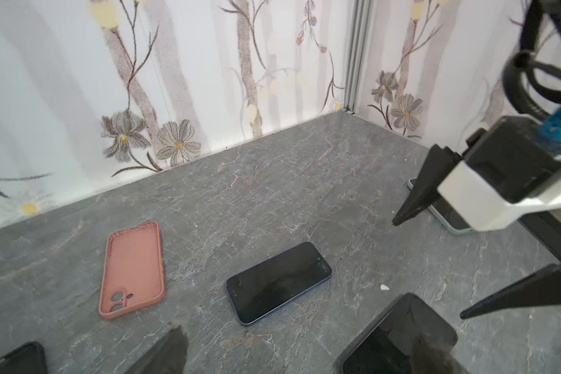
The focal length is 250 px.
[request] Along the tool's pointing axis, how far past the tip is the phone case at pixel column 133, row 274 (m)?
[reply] Around 0.219 m to go.
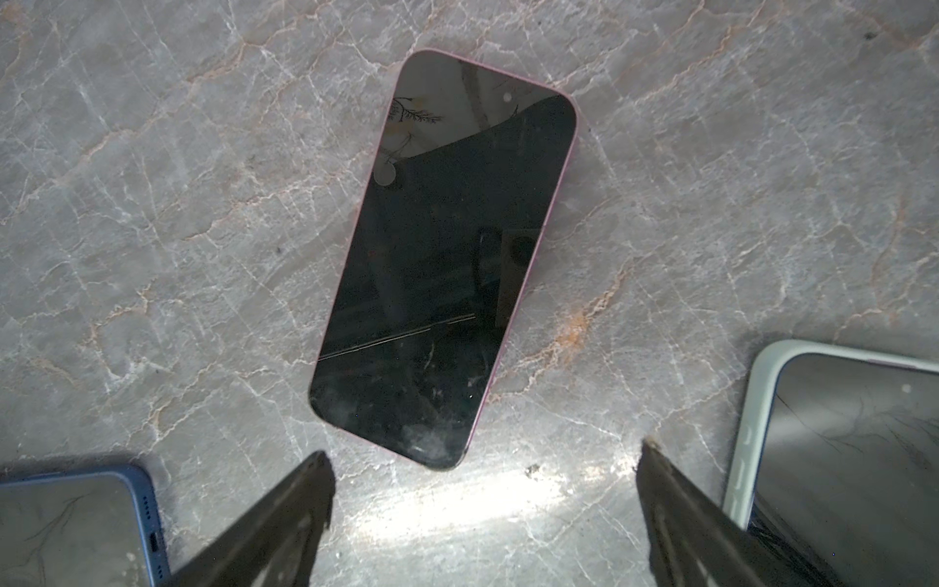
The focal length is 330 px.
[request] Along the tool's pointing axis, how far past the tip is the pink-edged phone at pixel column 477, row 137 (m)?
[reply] Around 0.073 m to go.
